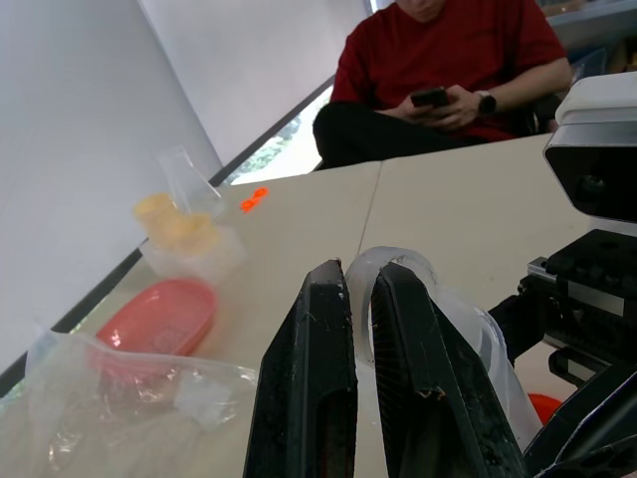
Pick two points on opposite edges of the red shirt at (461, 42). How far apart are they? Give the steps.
Real span: about 53.1 cm
Opposite edges: (339, 66), (549, 26)
Span in the image = sqrt((549 - 339)^2 + (66 - 26)^2) = 214 px
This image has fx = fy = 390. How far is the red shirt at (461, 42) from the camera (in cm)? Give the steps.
Depth = focal length * real span / span in the image = 390 * 53.1 / 214 = 96.8 cm
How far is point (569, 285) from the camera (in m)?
0.146
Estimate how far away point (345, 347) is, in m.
0.065
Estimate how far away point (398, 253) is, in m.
0.115
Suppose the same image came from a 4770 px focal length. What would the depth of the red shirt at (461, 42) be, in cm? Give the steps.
Depth = focal length * real span / span in the image = 4770 * 53.1 / 214 = 1183.6 cm
